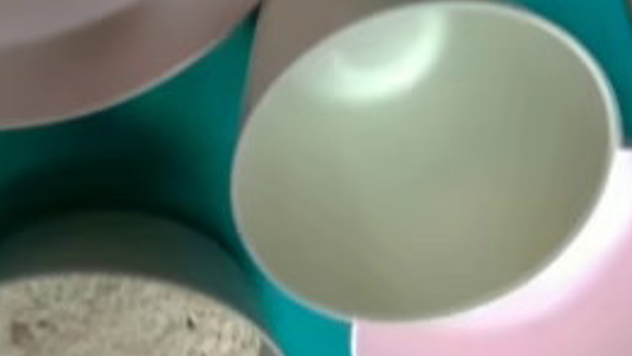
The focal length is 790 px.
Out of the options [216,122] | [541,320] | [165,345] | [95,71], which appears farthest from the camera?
[541,320]

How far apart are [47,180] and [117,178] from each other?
0.021 meters

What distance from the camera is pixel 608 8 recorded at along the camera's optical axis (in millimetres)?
231

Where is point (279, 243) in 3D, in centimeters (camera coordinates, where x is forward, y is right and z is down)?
(15.8, -0.7, 1.3)

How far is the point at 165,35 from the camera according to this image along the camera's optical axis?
204 mm

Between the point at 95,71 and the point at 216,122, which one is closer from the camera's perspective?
the point at 95,71

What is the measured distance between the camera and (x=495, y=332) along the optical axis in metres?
0.297

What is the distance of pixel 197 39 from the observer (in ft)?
0.661

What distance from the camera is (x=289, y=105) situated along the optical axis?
0.145m

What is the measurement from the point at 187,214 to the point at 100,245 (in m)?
0.036

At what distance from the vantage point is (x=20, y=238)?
246 mm

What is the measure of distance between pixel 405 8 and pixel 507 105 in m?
0.053

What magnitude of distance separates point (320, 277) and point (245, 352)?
11.6 centimetres

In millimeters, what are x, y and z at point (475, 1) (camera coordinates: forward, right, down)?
(135, 28, -31)

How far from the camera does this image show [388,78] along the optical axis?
0.205 metres

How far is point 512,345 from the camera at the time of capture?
0.297 meters

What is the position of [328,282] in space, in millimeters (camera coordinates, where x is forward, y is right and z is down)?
(164, 3, 21)

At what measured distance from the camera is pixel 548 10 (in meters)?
0.230

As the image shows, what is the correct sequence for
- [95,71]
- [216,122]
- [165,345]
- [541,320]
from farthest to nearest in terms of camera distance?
1. [541,320]
2. [165,345]
3. [216,122]
4. [95,71]

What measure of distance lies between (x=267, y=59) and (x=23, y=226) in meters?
0.135

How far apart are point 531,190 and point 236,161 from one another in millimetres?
69
